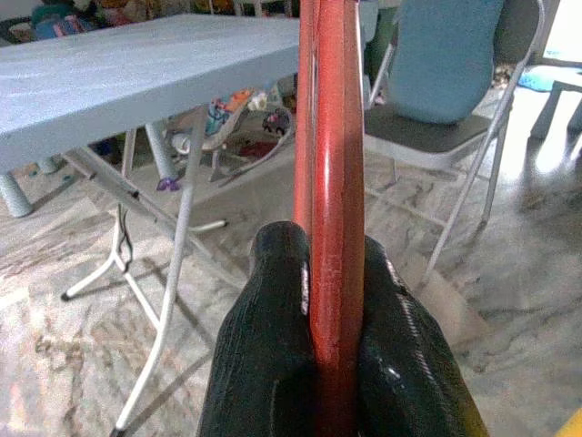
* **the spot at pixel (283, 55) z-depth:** 22.7 inches
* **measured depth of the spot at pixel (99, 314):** 42.6 inches
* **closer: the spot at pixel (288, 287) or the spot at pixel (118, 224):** the spot at pixel (288, 287)
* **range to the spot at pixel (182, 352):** 37.7 inches
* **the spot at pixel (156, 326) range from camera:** 36.1 inches
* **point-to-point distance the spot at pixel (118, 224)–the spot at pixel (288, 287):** 44.3 inches
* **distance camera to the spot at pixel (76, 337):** 40.3 inches
